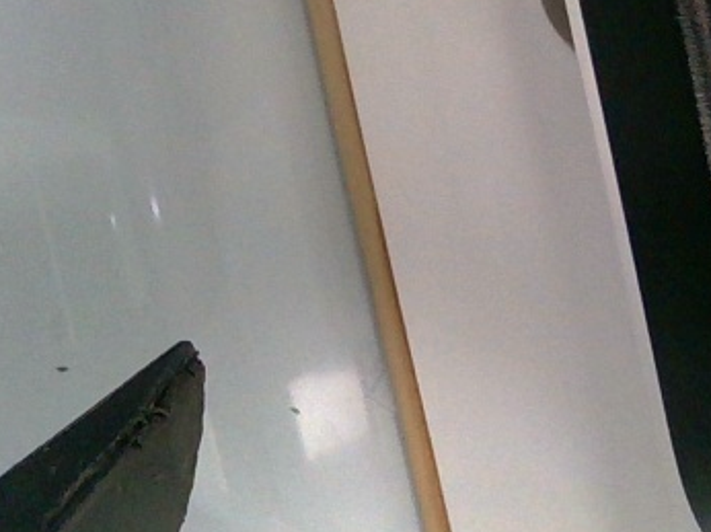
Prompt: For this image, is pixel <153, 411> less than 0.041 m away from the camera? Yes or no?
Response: No.

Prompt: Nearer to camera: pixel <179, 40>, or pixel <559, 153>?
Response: Pixel <559, 153>.

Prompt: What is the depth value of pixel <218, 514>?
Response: About 0.227 m.

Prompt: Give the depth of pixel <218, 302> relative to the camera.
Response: About 0.228 m.

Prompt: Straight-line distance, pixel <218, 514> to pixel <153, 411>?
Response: About 0.147 m.

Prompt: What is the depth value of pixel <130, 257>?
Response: About 0.217 m.

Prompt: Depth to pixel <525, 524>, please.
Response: About 0.208 m.

